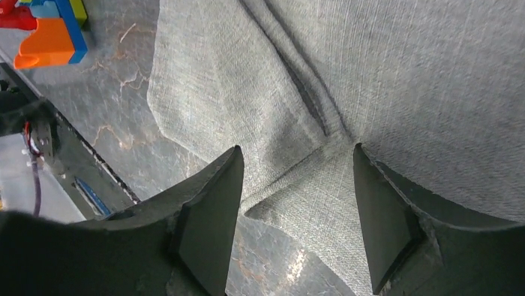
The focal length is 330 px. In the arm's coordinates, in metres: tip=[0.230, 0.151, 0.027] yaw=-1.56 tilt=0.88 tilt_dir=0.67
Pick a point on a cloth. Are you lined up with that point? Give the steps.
Cloth: pixel (423, 46)
Where the gripper would land if lowered straight down: (317, 144)
Gap right in the picture ≈ 0.046 m
Gap up in the picture ≈ 0.049 m
Picture right, in the arm's axes = (cos(yaw), sin(yaw)) = (cos(-1.56), sin(-1.56)) = (0.011, -1.000)
Picture up, in the arm's axes = (-sin(yaw), cos(yaw)) = (1.000, 0.011)
Move = gap right × picture right + gap up × picture up = 0.046 × (0.011, -1.000) + 0.049 × (1.000, 0.011) = (0.050, -0.045) m
Target = tip + move = (0.230, 0.151) + (0.050, -0.045) = (0.280, 0.106) m
Distance to move = √(0.050² + (-0.045)²) = 0.067 m
Lined up (within 0.02 m)? 0.067 ≥ 0.02, so no
